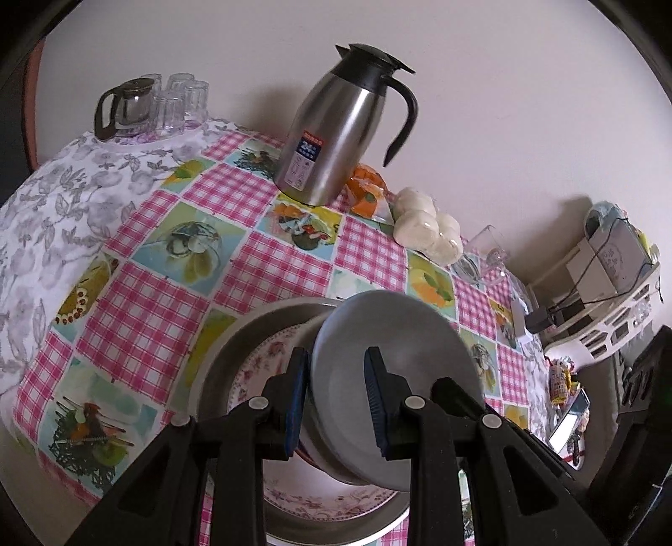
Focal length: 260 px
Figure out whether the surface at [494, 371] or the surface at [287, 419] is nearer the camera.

the surface at [287, 419]

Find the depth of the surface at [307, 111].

30.1 cm

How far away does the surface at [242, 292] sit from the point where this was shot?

27.9 cm

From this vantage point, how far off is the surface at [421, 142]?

47.2 cm

